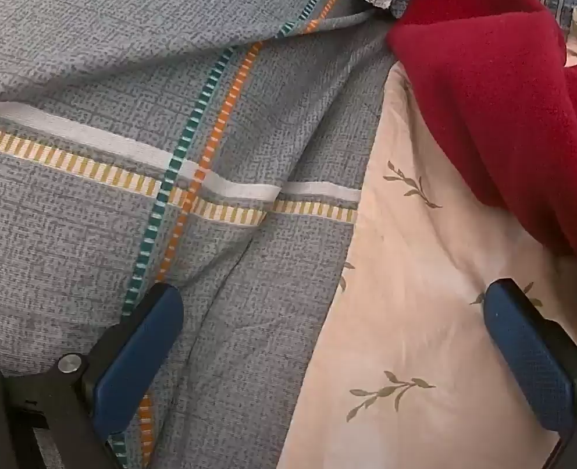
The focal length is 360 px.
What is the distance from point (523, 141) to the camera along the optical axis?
0.070m

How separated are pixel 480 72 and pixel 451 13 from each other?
0.127 meters

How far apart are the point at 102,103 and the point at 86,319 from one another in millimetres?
64

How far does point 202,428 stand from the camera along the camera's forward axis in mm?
102

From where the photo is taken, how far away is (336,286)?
0.383 ft

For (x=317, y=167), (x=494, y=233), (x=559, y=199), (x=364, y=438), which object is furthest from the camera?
(x=317, y=167)

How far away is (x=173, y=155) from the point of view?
0.110 m

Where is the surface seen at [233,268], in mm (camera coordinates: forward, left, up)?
(123, 19, -12)

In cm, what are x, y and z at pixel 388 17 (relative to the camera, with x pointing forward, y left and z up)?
(20.4, -6.5, 14.7)

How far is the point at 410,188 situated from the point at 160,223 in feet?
0.287

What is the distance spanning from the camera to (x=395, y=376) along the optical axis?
0.309ft

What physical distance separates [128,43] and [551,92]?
0.124m

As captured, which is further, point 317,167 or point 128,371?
point 317,167

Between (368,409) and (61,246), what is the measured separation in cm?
9.6

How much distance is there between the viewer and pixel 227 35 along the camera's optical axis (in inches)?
4.69

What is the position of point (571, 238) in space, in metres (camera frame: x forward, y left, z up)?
(0.066, -0.067, -0.004)

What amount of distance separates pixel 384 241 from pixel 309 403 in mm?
59

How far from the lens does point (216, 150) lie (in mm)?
120

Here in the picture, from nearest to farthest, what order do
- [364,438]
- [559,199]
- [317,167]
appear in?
[559,199]
[364,438]
[317,167]

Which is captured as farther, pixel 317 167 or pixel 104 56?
pixel 317 167

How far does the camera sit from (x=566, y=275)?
0.302ft

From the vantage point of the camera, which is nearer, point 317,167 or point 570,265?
point 570,265

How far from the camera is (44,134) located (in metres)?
0.085
